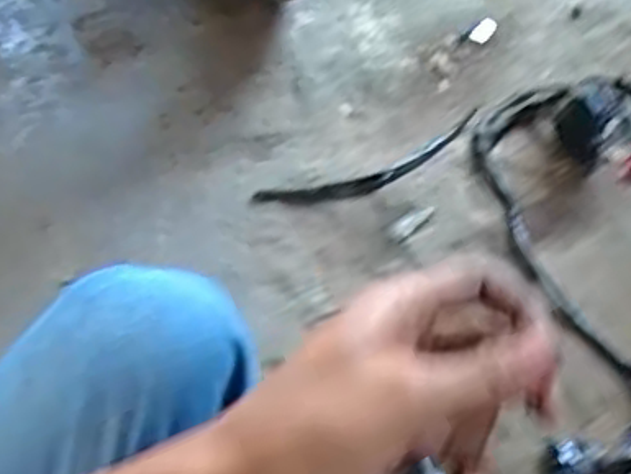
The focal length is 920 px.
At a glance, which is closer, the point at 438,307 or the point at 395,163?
the point at 438,307

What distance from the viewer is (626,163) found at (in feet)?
3.24

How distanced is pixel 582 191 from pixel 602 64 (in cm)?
19.5

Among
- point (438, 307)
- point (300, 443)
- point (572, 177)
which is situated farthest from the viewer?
point (572, 177)

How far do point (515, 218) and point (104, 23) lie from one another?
1.854 feet

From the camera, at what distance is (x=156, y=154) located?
1.00 metres

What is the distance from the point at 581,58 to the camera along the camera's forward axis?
1.09m

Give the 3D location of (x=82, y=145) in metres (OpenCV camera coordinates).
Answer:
(-0.252, -0.100, 1.014)

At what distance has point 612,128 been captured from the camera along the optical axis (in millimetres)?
1013

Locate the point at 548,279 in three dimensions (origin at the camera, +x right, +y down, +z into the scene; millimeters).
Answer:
(229, 42, 903)

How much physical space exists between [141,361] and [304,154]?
0.60 meters

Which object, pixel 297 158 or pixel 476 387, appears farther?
pixel 297 158

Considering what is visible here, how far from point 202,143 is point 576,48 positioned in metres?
0.47

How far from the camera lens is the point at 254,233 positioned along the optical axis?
37.15 inches

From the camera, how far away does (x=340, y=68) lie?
3.604 feet

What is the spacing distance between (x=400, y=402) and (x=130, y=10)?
3.058ft

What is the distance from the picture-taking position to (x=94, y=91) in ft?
3.54

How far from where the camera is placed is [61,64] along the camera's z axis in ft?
3.67

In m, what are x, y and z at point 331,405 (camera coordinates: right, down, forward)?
(0.006, 0.059, 0.331)

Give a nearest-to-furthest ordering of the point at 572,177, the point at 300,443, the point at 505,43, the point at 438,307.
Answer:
the point at 300,443 → the point at 438,307 → the point at 572,177 → the point at 505,43

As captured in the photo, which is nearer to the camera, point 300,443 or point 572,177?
point 300,443

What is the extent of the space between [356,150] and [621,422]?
0.41 meters

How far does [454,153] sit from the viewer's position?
3.332ft
